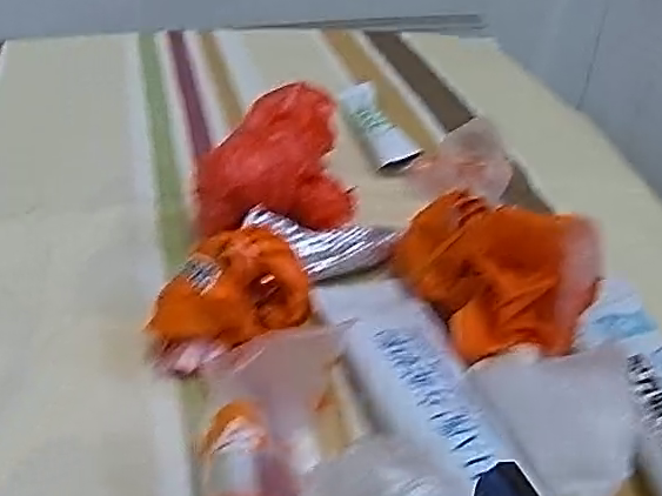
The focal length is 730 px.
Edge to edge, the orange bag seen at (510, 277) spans 5.3 centimeters.
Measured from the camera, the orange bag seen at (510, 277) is 23.2 centimeters away.
